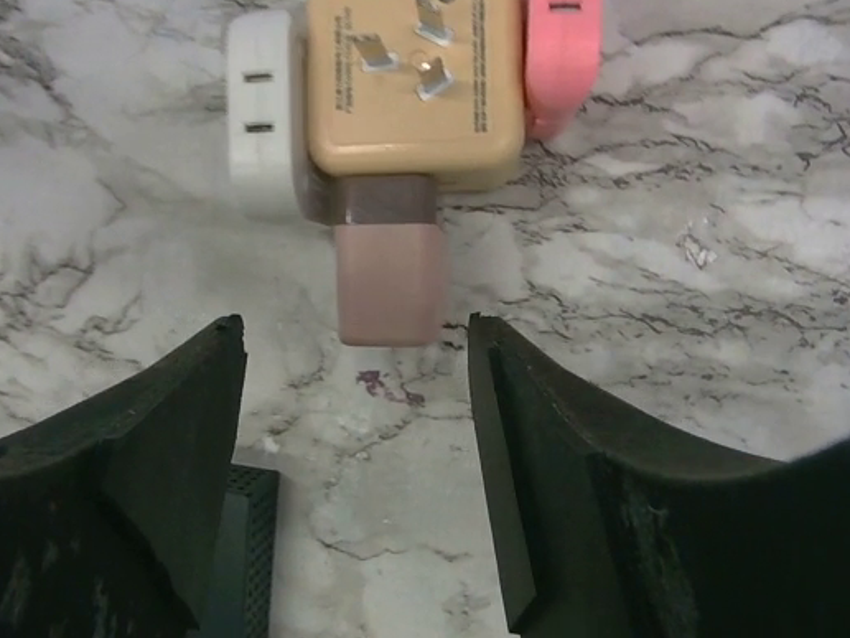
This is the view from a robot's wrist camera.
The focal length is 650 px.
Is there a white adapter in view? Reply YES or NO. YES
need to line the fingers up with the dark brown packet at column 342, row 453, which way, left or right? dark brown packet not found
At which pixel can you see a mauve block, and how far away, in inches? column 387, row 271, 7 inches
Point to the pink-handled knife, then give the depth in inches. no pink-handled knife visible
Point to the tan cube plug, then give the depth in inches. column 412, row 65, 7 inches
